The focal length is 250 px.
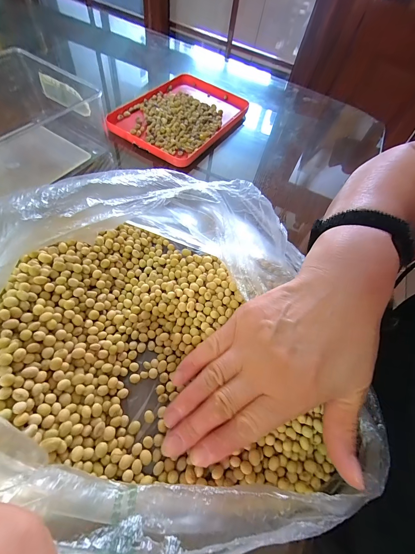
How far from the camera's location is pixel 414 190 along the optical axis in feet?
0.73

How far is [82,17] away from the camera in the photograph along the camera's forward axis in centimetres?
109.9

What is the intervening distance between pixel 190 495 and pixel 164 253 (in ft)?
0.63

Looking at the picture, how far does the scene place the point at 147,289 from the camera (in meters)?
0.23

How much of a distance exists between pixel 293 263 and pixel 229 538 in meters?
0.20

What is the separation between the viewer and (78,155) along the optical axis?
1.036 ft

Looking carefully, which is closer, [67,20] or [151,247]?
[151,247]

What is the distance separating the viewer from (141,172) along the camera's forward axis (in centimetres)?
17.9

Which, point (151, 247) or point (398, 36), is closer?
point (151, 247)

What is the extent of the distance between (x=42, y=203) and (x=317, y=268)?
0.566 ft

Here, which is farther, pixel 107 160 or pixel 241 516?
pixel 107 160

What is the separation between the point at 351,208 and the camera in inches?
8.17

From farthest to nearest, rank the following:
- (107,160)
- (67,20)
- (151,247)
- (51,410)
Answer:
(67,20) > (107,160) > (151,247) > (51,410)

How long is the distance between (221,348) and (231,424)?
0.05 m

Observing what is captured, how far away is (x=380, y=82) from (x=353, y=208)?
2.947ft

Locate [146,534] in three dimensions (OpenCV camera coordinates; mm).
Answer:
(-29, 121, 119)

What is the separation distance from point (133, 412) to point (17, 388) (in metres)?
0.08

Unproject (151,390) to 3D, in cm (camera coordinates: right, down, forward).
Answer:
(-4.4, 8.9, 19.8)

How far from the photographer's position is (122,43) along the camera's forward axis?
115.4cm

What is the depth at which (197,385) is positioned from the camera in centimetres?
17.9

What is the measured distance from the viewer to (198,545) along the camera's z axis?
0.380ft

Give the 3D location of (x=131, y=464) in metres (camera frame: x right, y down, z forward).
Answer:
(-0.051, 0.125, 0.169)

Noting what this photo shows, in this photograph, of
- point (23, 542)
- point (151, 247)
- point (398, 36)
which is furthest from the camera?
point (398, 36)
